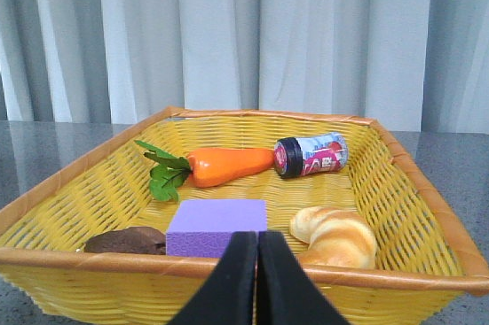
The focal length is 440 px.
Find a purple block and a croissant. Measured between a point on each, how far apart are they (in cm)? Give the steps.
Purple block: at (217, 228), depth: about 26.1 cm
Croissant: at (335, 235), depth: about 31.2 cm
Difference in the image plane: about 8.1 cm
Depth difference = 31.2 - 26.1 = 5.1 cm
Straight-line distance = sqrt(difference in the image plane^2 + depth difference^2) = sqrt(8.1^2 + 5.1^2) = 9.6 cm
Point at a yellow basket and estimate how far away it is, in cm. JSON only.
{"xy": [402, 276], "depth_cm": 21.3}
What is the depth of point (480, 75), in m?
0.70
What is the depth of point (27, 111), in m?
0.79
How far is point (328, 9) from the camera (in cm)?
67.8
